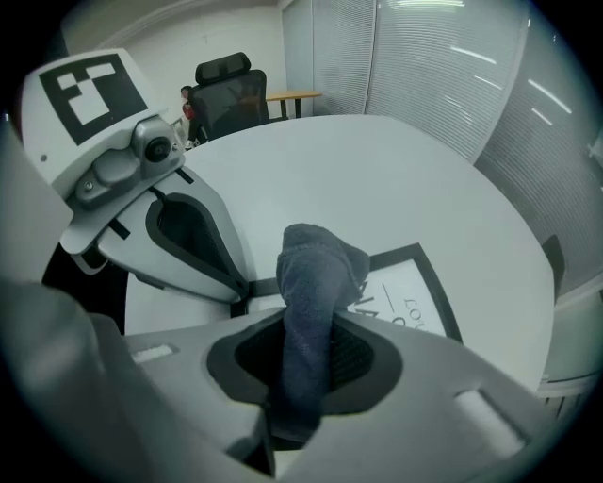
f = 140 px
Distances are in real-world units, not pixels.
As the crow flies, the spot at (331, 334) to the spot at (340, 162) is 26.0 cm.
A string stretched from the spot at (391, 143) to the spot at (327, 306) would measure 42.2 cm.
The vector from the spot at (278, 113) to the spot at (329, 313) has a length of 258.1 cm.
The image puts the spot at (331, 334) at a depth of 7.6 cm.
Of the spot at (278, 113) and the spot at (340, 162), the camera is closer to the spot at (340, 162).
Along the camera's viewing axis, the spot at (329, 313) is 7.9 cm out.
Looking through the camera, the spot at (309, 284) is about 8.8 cm away.
